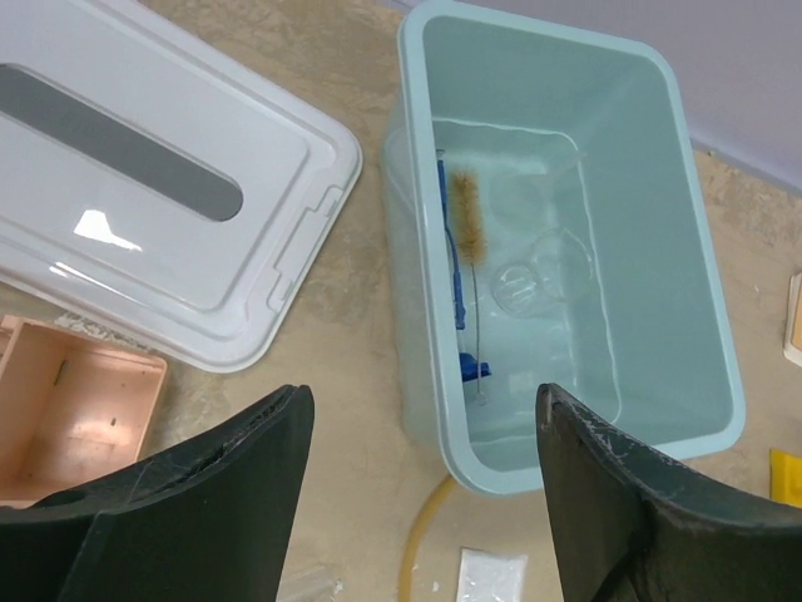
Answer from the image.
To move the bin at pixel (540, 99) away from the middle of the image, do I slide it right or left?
Right
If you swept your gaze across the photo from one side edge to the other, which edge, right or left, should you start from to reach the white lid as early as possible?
Left
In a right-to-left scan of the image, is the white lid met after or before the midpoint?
After
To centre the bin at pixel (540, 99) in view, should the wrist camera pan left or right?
Right
